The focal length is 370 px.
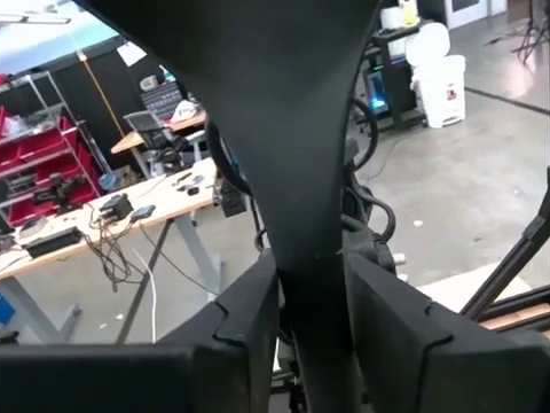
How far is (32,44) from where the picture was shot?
4.550 m

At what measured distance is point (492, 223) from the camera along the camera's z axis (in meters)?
2.262

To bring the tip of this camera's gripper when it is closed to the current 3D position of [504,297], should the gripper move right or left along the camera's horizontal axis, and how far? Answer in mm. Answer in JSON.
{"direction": "right", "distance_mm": 414}

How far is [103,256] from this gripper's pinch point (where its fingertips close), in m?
2.072

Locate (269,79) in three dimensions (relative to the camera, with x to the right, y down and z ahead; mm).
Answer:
(-1, -26, 78)

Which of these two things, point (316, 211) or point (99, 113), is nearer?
point (316, 211)

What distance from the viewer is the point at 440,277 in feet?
6.683

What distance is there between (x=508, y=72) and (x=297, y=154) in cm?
529.4

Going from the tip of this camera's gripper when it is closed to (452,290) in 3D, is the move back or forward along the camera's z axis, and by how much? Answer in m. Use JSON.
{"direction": "forward", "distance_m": 0.632}

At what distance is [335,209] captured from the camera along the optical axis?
8.7 centimetres

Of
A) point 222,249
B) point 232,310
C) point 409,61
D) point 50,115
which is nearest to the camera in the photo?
point 232,310

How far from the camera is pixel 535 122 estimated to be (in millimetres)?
3190

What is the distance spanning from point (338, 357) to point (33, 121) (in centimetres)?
535.2

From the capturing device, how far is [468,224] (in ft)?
7.668

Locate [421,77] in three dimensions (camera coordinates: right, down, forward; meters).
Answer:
(1.372, -1.210, 3.463)

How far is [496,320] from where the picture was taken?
25.37 inches

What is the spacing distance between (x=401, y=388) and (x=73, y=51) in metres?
5.537

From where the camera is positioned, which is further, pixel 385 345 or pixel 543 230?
pixel 543 230

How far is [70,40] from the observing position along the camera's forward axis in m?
4.590

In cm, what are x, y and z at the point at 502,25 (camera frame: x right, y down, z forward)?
(316.6, -251.2, 509.7)

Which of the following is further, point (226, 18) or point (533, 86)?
point (533, 86)

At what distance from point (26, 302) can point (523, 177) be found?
11.504ft

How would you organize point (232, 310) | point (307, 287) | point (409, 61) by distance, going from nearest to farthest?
point (232, 310) < point (307, 287) < point (409, 61)

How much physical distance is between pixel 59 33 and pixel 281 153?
5618mm

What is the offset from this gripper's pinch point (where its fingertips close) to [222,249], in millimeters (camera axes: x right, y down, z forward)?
(-436, 331, 2920)

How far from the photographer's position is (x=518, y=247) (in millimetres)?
544

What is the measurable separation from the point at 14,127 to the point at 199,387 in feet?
17.693
